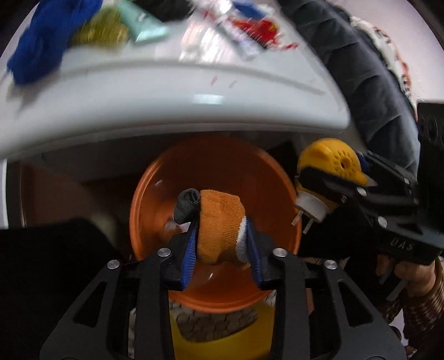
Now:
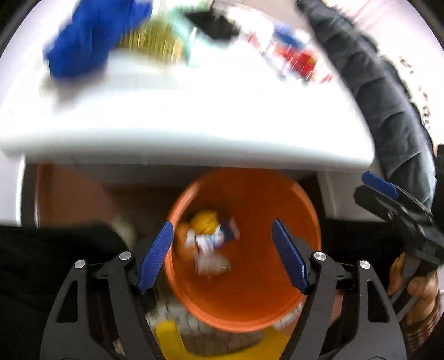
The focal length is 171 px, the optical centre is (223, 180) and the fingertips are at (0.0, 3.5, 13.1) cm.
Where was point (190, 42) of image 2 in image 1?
[138, 27]
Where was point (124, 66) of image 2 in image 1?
[77, 62]
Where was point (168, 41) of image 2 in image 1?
[116, 30]
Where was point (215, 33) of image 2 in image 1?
[165, 15]
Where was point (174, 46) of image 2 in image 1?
[122, 33]
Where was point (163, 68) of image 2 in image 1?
[115, 56]
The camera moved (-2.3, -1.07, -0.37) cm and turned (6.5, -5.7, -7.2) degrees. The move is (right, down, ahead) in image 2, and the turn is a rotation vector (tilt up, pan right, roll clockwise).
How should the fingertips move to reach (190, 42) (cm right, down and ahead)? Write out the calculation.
Match in image 1: (138, 27)
Lens distortion: too large to triangulate
Depth ≈ 14.8 cm
Right of the camera ≈ -3.8 cm
Down from the camera ≈ -16.0 cm
Offset = (right, down, depth) - fingertips = (-3.8, -16.0, 14.8) - (0.0, 3.5, 13.1) = (-3.8, -19.5, 1.7) cm
Between the fingers? no
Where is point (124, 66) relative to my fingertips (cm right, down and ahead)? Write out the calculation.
Match in image 1: (77, 62)
Lens distortion: too large to triangulate
Depth ≈ 12.8 cm
Right of the camera ≈ -10.5 cm
Down from the camera ≈ -12.1 cm
Offset = (right, down, depth) - fingertips = (-10.5, -12.1, 12.8) - (0.0, 3.5, 13.1) = (-10.5, -15.6, -0.3) cm
Between the fingers? no
